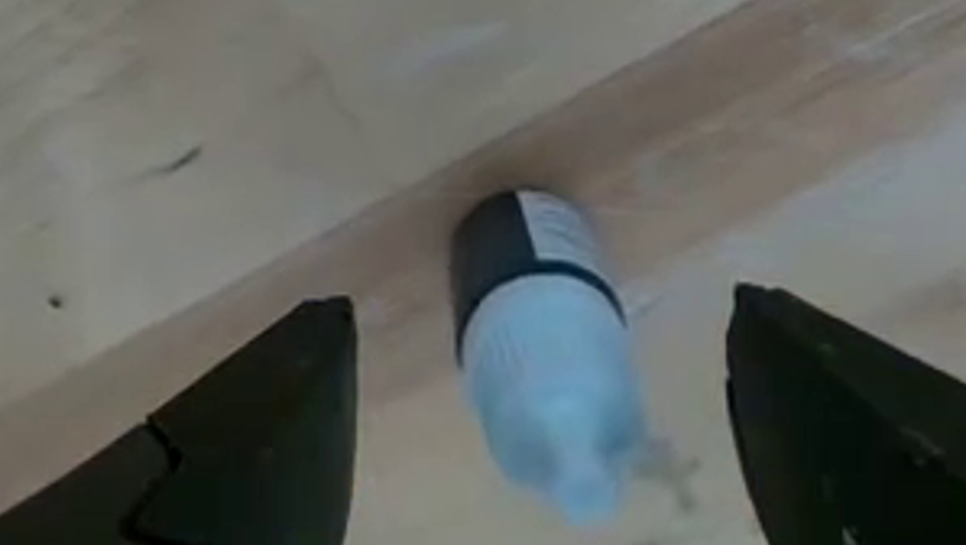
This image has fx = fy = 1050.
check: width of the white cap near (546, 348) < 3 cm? Yep
